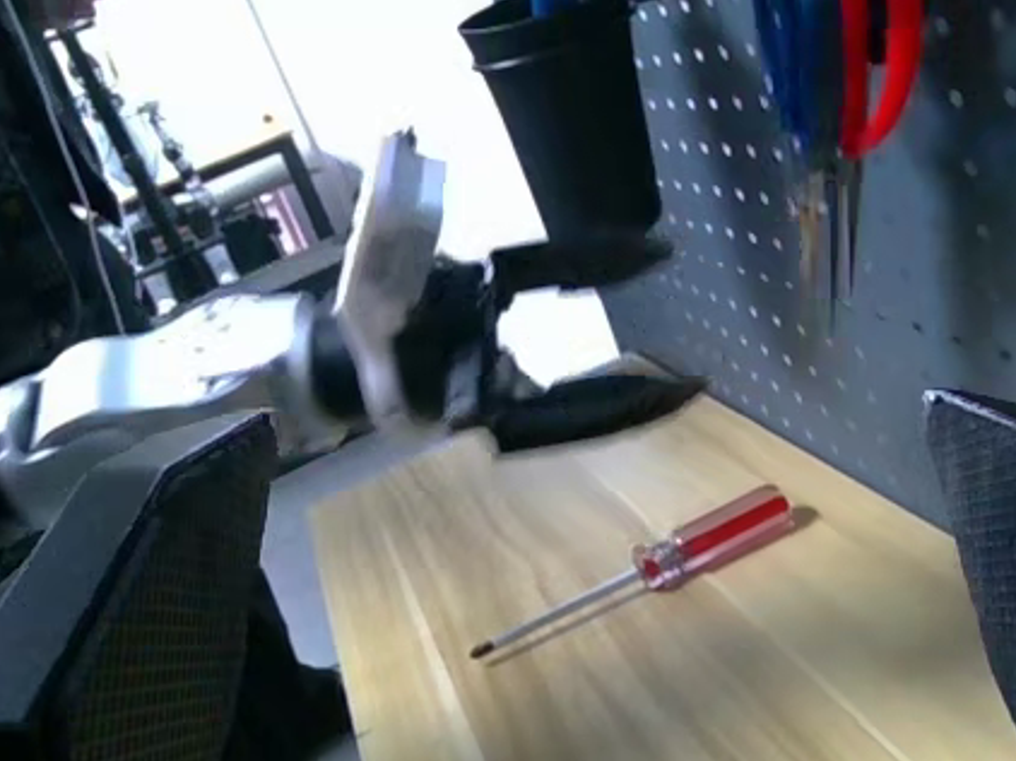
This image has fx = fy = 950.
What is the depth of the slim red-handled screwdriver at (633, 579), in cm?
48.7
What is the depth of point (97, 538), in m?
0.070
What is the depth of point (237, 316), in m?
0.370
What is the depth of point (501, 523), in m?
0.596
